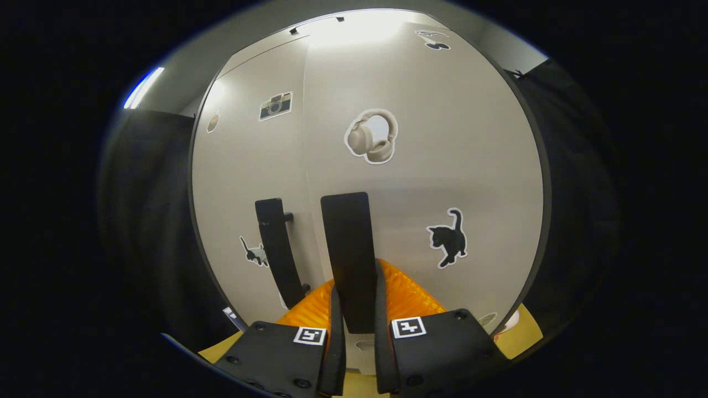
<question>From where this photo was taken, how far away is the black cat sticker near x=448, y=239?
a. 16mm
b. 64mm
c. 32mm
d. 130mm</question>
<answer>d. 130mm</answer>
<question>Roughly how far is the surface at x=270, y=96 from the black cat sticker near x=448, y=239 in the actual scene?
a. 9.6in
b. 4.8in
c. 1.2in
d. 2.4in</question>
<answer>a. 9.6in</answer>
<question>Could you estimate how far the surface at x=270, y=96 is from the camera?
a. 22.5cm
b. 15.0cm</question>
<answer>b. 15.0cm</answer>
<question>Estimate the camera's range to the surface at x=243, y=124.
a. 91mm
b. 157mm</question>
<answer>b. 157mm</answer>
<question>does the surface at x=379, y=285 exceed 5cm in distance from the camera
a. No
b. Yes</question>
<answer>b. Yes</answer>
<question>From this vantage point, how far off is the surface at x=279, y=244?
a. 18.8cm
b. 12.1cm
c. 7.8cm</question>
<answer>b. 12.1cm</answer>
